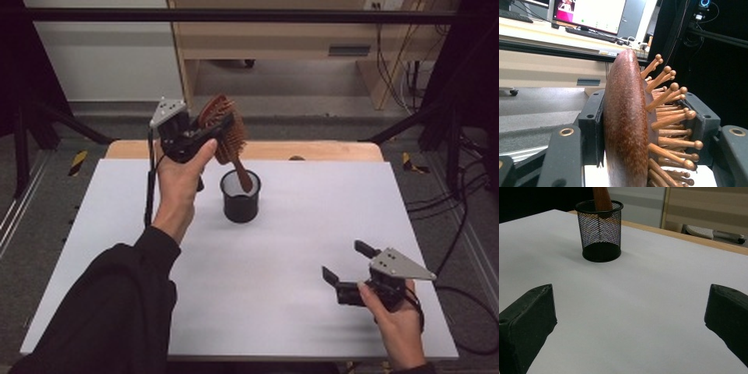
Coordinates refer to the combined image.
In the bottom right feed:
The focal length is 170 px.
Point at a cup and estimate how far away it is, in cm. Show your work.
Position in the image: (600, 230)
Opposite edges: (597, 262), (598, 211)
Size in the image = sqrt((598 - 597)^2 + (262 - 211)^2) = 51 px
Actual size ≈ 9.5 cm
Depth = focal length * actual size / size in the image = 170 * 9.5 / 51 = 31.7 cm
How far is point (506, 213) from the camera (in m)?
0.95
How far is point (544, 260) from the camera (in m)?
0.34
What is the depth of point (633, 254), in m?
0.36
